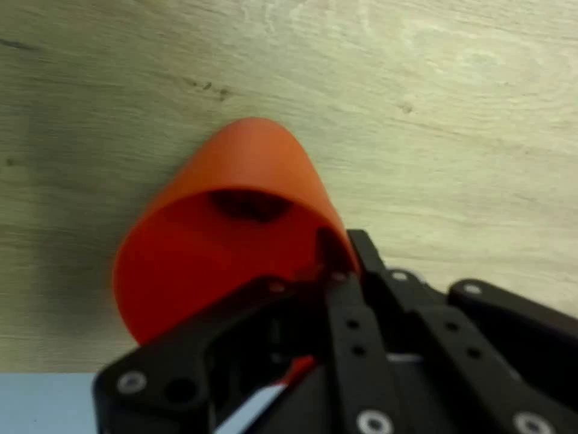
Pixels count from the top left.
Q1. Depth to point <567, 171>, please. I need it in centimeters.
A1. I'd say 37.6 centimeters.

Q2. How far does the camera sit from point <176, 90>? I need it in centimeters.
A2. Depth: 26.2 centimeters.

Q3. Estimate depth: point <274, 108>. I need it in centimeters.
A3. The depth is 28.4 centimeters.

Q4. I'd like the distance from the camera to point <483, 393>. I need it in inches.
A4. The camera is 3.1 inches from point <483, 393>.

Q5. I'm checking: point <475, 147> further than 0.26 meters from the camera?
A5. yes

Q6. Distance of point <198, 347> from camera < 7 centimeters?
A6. no

